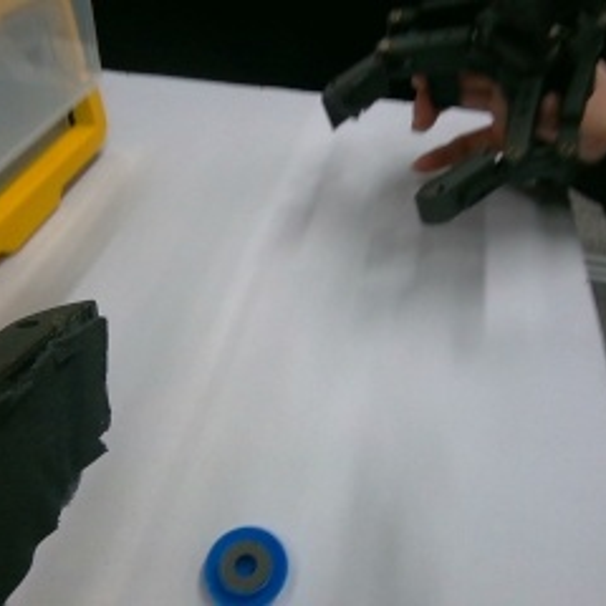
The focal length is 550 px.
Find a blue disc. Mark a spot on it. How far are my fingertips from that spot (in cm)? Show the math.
Where the fingertips would meet: at (369, 339), depth ≈ 11.4 cm
Blue disc: at (246, 566), depth ≈ 19.2 cm
Forward = object depth − fingertip depth = 19.2 − 11.4 = 7.8 cm
Right of the fingertips ≈ -3.7 cm
Down from the fingertips ≈ 8.5 cm
Straight-line distance = √(forward² + right² + down²) = √(7.8² + (-3.7)² + 8.5²) = 12.1 cm
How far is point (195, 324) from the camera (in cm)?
28.1
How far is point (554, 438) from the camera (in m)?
0.24
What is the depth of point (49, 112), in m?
0.19
